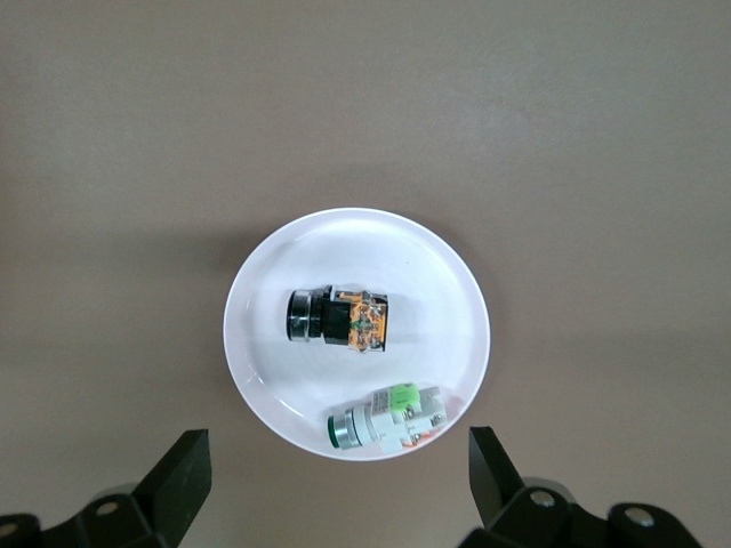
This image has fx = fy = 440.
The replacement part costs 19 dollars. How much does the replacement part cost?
The replacement part costs 19 dollars.

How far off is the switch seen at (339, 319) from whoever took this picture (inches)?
11.4

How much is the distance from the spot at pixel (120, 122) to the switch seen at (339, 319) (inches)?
8.0

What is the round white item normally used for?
It is a plate, normally used for serving food.

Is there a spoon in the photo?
No, there isn't.

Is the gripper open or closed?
The gripper is open, with its two fingers spread apart.

